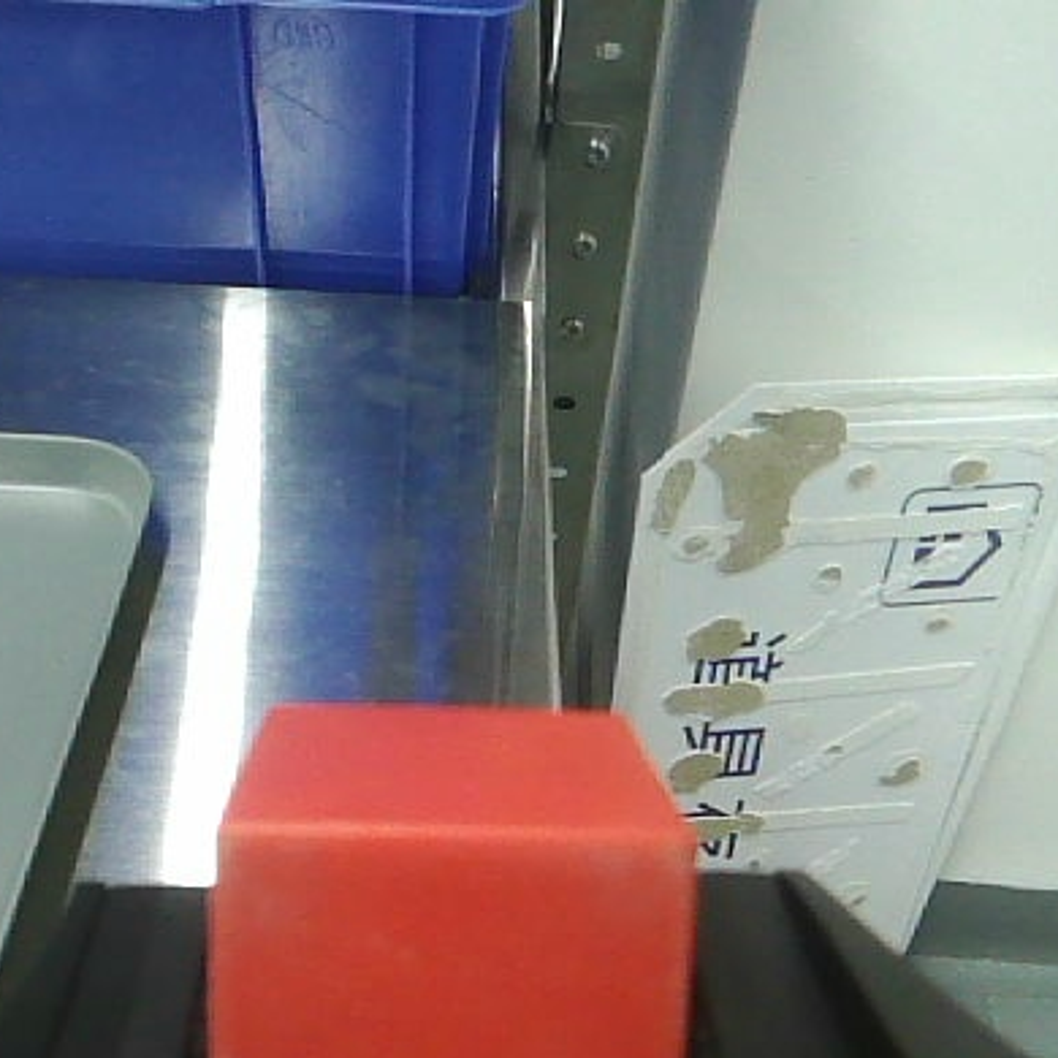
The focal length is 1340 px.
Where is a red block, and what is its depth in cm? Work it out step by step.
Pixel: (457, 888)
Edge pixels: (209, 983), (687, 993)
Apparent size = √((687 - 209)² + (993 - 983)²) = 478 px
Actual size ≈ 3.2 cm
Depth = focal length · actual size / apparent size = 1340 · 3.2 / 478 = 9.0 cm
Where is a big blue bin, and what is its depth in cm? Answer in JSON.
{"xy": [283, 142], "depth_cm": 53.5}
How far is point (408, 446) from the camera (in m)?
0.490
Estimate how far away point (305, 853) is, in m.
0.088
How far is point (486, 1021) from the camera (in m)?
0.092
